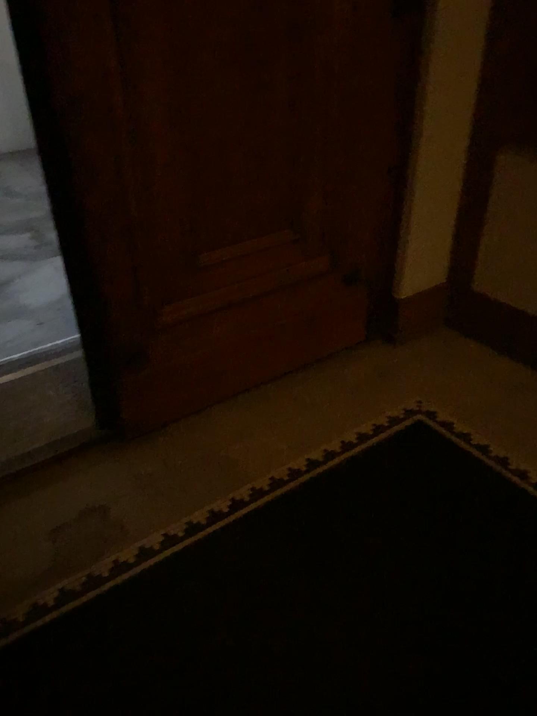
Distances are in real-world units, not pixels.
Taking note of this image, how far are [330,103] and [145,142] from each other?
27.1 inches

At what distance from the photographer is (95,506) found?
1.90 meters

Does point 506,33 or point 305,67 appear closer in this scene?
point 305,67

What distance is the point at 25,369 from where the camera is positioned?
8.65 feet

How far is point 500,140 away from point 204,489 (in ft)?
5.75

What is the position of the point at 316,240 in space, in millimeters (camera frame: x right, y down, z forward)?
(187, -420, 2270)

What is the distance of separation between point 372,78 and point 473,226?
815 millimetres

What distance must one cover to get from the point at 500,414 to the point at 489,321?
55 cm

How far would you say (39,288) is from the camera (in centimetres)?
485

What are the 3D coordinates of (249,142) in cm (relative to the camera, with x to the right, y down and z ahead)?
(-6, -67, 193)

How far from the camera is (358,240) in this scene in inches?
94.5

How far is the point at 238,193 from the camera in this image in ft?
6.53

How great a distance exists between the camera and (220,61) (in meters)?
1.75

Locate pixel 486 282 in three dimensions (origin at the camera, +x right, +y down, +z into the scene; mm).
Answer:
(965, -298, 2609)

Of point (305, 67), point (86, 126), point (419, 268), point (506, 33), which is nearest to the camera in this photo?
point (86, 126)

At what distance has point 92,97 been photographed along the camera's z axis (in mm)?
1568

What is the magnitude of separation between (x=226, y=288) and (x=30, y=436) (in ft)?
2.94

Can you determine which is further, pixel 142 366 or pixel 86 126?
pixel 142 366

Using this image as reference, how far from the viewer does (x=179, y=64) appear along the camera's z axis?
167cm

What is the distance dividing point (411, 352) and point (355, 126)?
1012 millimetres

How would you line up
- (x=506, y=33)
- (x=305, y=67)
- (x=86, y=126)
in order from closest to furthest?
(x=86, y=126), (x=305, y=67), (x=506, y=33)

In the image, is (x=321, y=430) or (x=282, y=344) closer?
(x=321, y=430)

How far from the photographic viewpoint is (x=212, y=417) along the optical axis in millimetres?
2271
